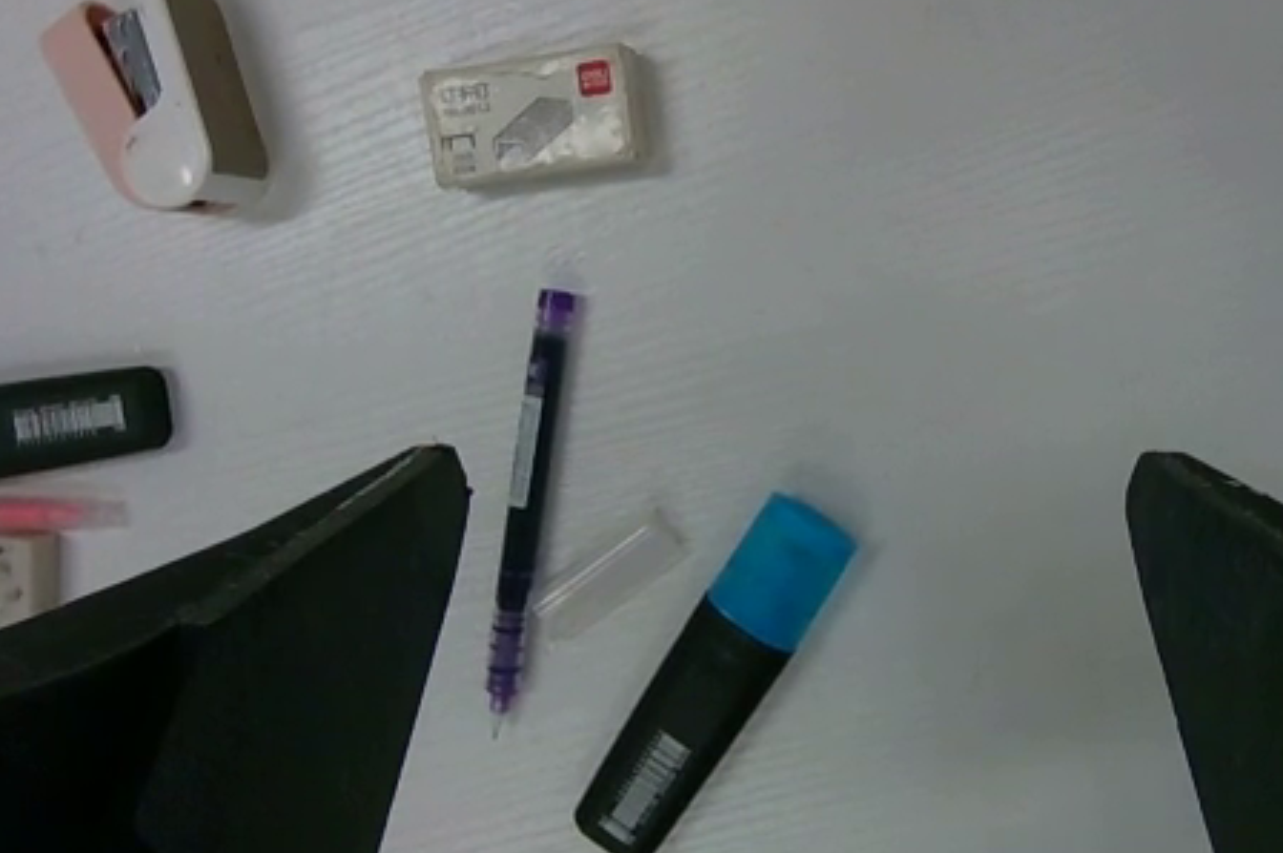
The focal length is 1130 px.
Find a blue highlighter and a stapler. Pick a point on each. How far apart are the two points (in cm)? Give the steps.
Blue highlighter: at (717, 679), depth ≈ 28.3 cm
Stapler: at (158, 93), depth ≈ 28.9 cm
Gap in the image plane ≈ 20.8 cm
Depth gap = 28.9 − 28.3 = 0.6 cm
Total distance = √(gap in the image plane² + depth gap²) = √(20.8² + 0.6²) = 20.8 cm
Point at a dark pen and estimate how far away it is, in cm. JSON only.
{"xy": [525, 496], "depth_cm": 29.7}
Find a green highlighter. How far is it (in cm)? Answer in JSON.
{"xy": [27, 425], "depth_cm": 30.8}
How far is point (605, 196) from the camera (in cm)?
29.9
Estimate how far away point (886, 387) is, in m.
0.290
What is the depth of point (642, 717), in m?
0.289
